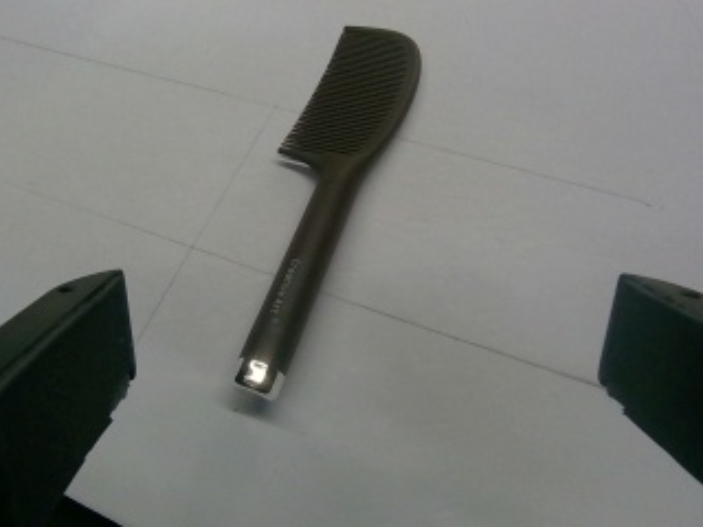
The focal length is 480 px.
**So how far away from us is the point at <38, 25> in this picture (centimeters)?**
28.8 centimeters

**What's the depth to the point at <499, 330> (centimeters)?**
19.8 centimeters

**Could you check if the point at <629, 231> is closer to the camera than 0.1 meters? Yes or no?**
No

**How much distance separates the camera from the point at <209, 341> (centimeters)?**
19.5 centimeters

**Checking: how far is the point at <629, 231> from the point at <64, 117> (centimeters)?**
29.1 centimeters

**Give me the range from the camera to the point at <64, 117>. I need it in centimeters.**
25.2 centimeters

